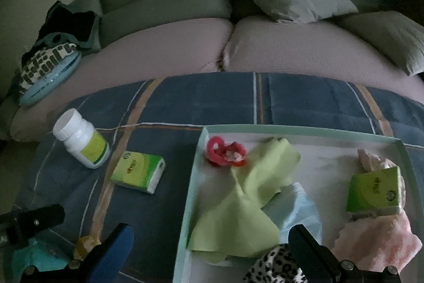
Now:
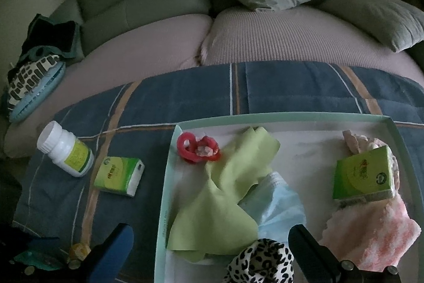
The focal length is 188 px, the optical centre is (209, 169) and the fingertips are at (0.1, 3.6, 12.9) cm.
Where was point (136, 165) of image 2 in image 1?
[158, 163]
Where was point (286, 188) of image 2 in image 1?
[306, 198]
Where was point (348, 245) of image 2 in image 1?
[358, 254]
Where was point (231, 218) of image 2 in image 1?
[256, 223]
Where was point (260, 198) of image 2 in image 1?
[283, 206]
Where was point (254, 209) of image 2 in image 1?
[276, 215]
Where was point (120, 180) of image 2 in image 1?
[141, 176]
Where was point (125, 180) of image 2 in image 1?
[146, 177]
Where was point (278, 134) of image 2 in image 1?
[300, 146]
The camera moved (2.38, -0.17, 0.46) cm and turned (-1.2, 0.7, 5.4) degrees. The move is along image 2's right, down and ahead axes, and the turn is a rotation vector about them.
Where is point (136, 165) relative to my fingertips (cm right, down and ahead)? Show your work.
Match in image 1: (158, 163)
Lens distortion: too large to triangulate
Depth: about 21.3 cm
Right of the camera: about -8.8 cm
Down from the camera: about -0.5 cm
Offset = (right, down, depth) - fingertips = (-8.8, -0.5, 21.3) - (0.1, 3.6, 12.9) = (-8.9, -4.1, 8.4) cm
Between the fingers? no
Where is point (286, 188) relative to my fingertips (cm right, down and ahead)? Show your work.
Match in image 1: (306, 198)
Lens distortion: too large to triangulate
Depth: about 15.7 cm
Right of the camera: about 6.9 cm
Down from the camera: about 1.7 cm
Offset = (right, down, depth) - fingertips = (6.9, 1.7, 15.7) - (0.1, 3.6, 12.9) = (6.8, -1.9, 2.8) cm
Between the fingers? no
